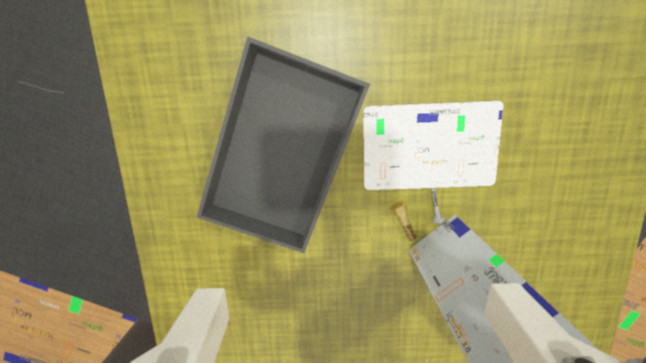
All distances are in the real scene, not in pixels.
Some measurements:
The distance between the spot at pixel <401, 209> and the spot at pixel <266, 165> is 9.2 centimeters.
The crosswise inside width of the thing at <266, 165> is 6.5 centimeters.
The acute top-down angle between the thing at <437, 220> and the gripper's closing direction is 77 degrees.
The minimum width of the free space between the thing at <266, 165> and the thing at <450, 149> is 0.5 centimeters.
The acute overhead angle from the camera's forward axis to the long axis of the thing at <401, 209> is 28 degrees.
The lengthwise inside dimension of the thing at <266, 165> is 10.4 centimeters.
